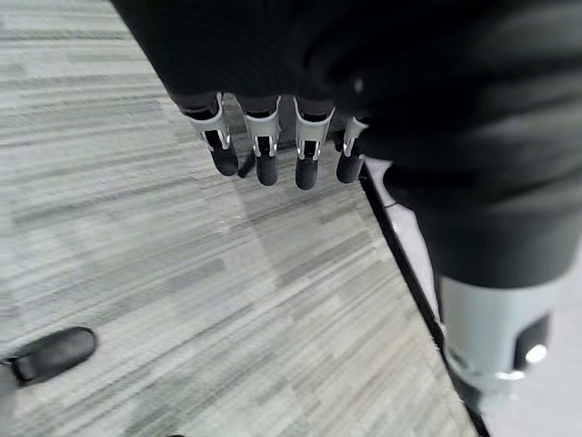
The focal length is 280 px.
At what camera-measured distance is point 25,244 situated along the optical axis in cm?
50.8

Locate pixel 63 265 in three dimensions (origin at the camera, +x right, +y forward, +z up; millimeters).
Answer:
(-433, 527, -57)

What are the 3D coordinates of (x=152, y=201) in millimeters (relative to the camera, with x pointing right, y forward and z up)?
(-325, 638, 74)

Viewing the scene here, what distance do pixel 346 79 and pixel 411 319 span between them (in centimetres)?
109.1

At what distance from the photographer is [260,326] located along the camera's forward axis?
0.703 metres

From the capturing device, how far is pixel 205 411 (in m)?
0.595

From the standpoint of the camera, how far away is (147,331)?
1.874ft

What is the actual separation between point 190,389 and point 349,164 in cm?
61.7

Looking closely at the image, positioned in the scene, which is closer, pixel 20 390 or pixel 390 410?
pixel 20 390

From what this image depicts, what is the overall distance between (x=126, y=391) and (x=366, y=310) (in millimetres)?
657

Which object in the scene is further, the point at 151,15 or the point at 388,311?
the point at 388,311

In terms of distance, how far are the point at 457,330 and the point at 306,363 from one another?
28.06 inches

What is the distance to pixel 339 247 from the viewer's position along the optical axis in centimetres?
91.9

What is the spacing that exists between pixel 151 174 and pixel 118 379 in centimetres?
42.4

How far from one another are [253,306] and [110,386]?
312 mm

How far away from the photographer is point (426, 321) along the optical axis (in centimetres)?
103.8

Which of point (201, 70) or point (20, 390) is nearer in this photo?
point (201, 70)

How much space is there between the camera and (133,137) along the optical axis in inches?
25.81

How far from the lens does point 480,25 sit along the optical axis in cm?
4.3

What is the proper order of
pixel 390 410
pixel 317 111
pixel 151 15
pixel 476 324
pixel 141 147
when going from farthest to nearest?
pixel 390 410
pixel 141 147
pixel 317 111
pixel 476 324
pixel 151 15

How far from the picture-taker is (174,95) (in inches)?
3.59

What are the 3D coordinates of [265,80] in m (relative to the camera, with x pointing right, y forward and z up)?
(-0.009, 0.077, 0.042)

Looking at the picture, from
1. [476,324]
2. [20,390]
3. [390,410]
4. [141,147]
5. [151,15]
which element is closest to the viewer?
[151,15]
